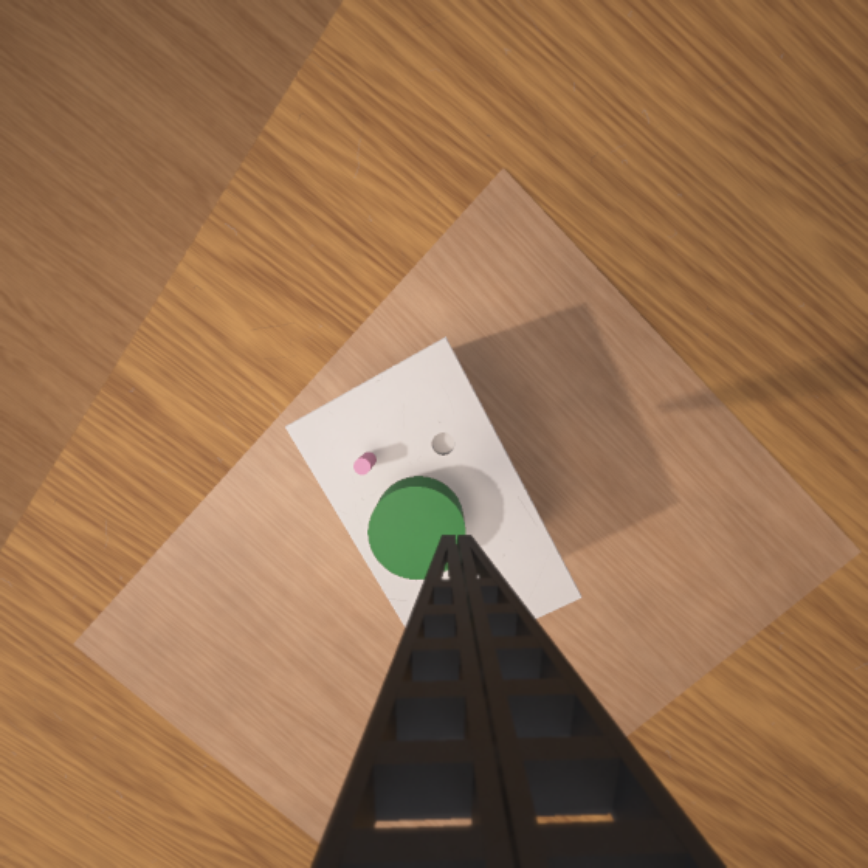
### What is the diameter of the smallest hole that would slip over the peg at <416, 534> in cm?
3.8 cm

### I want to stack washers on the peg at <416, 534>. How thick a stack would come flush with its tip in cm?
1.6 cm

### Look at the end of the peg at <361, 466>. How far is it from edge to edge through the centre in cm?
0.7 cm

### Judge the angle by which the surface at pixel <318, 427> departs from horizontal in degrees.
0°

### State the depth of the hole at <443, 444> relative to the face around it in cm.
0.5 cm

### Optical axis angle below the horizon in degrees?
81°

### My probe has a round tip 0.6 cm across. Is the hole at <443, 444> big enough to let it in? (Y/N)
Y

